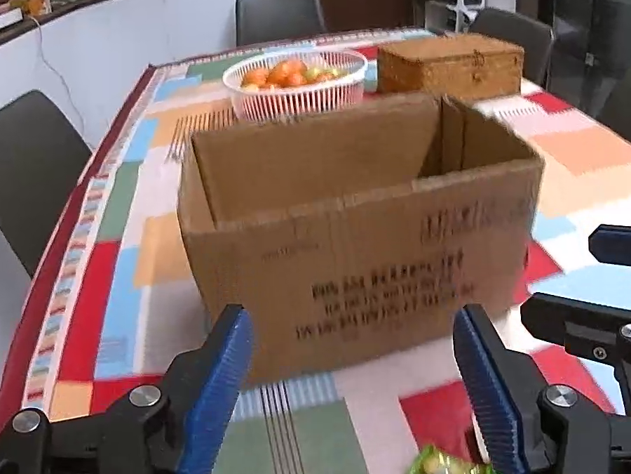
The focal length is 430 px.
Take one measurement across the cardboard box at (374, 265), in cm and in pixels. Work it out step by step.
Real size ~ 20.0 cm
Opposite edges: (345, 110), (391, 351)
Apparent size = sqrt((391 - 345)**2 + (351 - 110)**2) = 245 px
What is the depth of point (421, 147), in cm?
39.7
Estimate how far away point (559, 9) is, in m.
1.780
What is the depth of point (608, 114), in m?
0.735
